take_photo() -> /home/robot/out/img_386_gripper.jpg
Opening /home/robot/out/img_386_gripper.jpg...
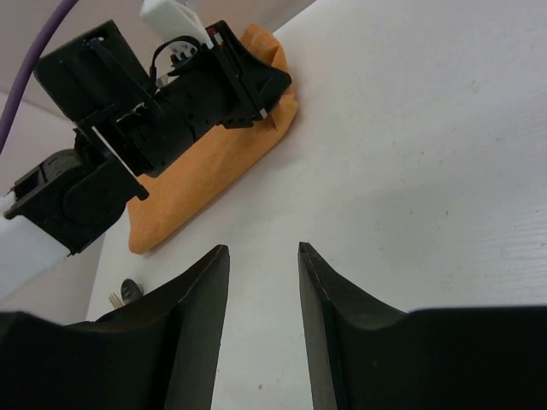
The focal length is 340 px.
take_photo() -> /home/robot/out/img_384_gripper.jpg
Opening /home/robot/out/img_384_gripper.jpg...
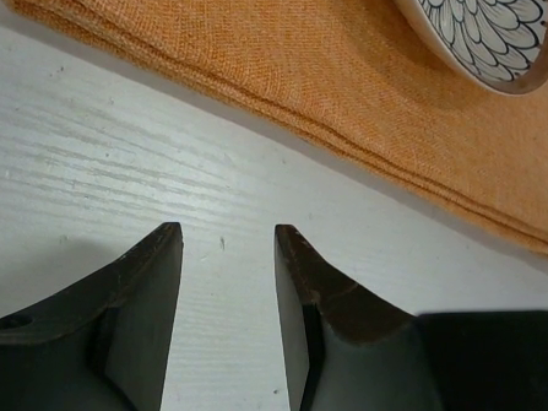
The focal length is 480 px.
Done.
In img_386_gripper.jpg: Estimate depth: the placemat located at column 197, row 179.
Approximately 48.1 centimeters

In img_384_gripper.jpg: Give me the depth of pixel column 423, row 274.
Approximately 29.2 centimeters

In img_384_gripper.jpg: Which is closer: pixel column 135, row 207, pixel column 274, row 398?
Pixel column 135, row 207

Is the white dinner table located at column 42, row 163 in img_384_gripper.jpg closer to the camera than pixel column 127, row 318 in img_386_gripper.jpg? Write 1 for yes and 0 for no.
0

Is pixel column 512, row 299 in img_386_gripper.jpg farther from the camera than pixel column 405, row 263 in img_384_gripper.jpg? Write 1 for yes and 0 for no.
0

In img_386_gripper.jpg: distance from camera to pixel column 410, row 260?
Approximately 26.9 centimeters

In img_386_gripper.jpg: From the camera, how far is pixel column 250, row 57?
Approximately 34.0 centimeters

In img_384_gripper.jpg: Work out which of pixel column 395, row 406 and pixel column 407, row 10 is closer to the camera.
Pixel column 395, row 406

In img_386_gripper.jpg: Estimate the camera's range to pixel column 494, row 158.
Approximately 24.7 centimeters

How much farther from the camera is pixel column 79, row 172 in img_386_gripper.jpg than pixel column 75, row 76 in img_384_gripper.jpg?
7.5 centimeters

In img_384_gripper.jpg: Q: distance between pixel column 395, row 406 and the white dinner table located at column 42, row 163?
Approximately 15.0 centimeters

